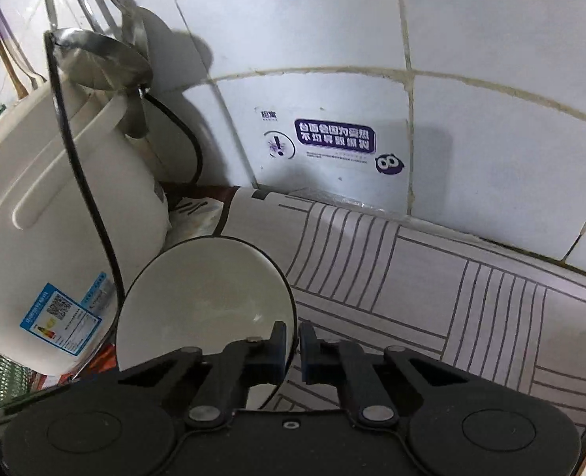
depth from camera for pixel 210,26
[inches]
About 6 in.
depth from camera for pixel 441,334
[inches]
About 6 in.
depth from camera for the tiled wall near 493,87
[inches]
About 5 in.
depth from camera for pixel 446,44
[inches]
About 4 in.
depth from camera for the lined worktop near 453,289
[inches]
About 7 in.
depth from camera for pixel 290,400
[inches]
About 6 in.
